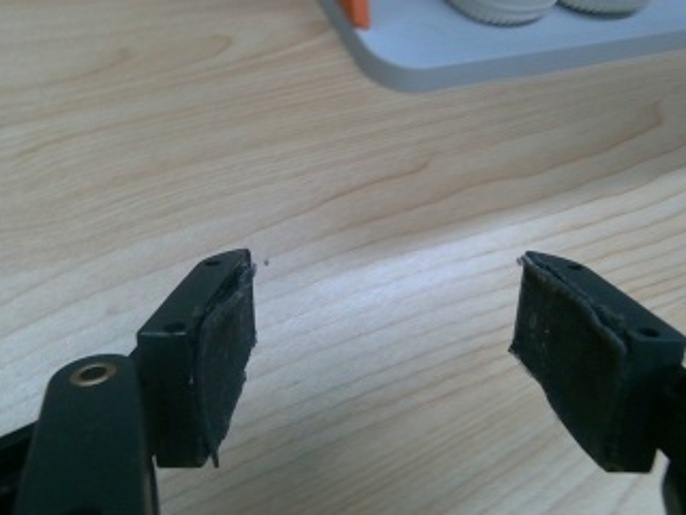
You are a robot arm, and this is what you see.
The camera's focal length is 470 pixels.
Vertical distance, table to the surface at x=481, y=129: 0 cm
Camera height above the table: 13 cm
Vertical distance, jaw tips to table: 3 cm
